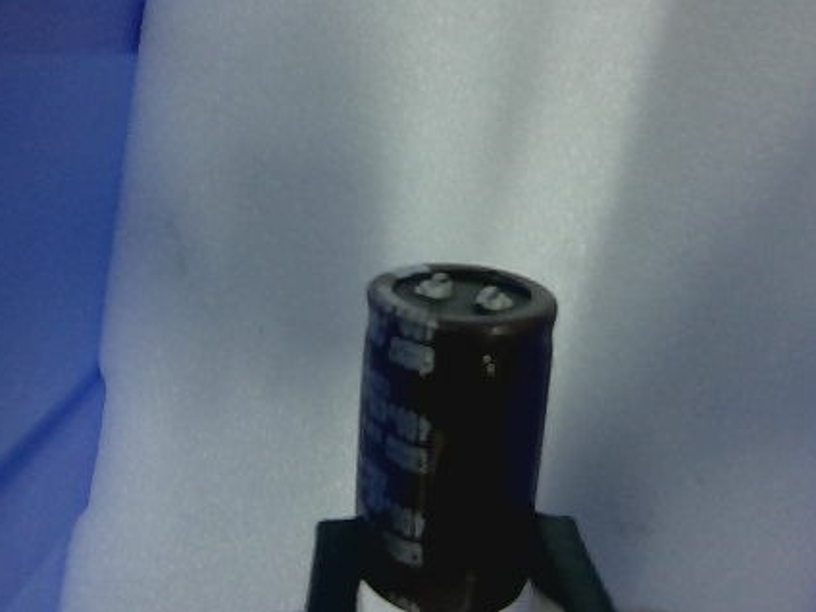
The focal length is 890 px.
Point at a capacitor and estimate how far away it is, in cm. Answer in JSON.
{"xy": [457, 335], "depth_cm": 13.6}
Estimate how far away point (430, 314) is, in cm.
13.8
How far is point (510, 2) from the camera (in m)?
0.199
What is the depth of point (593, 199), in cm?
20.7
